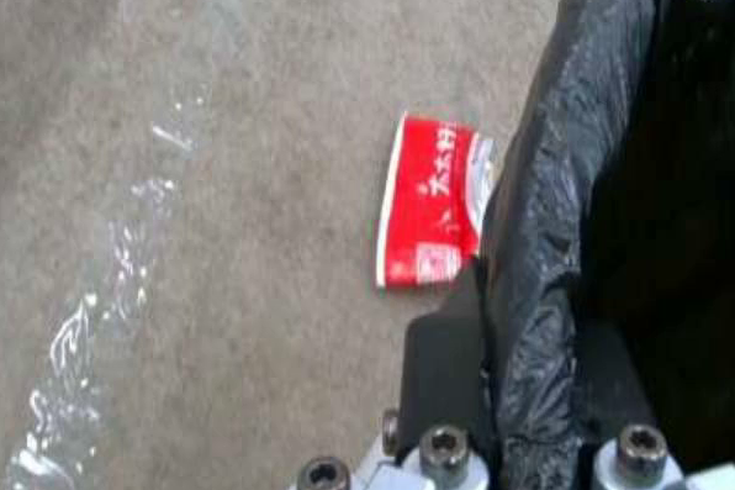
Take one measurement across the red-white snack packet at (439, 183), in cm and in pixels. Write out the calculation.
Physical size ~ 14.5 cm
Opposite edges: (422, 284), (450, 122)
Apparent size = sqrt((450 - 422)**2 + (284 - 122)**2) = 164 px
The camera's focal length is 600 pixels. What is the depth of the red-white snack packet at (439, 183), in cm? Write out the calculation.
Depth = focal length * physical size / apparent size = 600 * 14.5 / 164 = 53.0 cm
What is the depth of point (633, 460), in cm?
8.5
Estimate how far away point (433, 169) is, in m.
0.55
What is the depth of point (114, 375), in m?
0.39
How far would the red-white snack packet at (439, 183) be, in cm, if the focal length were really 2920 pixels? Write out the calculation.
Depth = focal length * physical size / apparent size = 2920 * 14.5 / 164 = 258.2 cm
